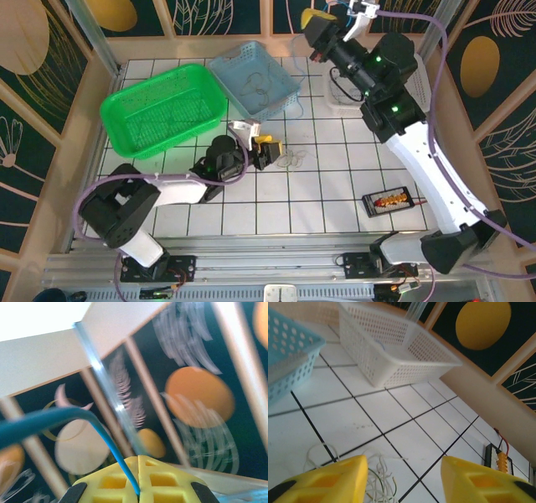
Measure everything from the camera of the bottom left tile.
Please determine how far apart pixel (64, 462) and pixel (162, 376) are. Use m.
~0.545 m
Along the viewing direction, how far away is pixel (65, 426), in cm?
~73.1 cm
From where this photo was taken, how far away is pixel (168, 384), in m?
~0.610 m
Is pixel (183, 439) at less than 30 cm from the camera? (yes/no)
no
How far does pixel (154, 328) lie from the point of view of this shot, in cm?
~54.3 cm
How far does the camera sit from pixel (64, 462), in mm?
~707 mm
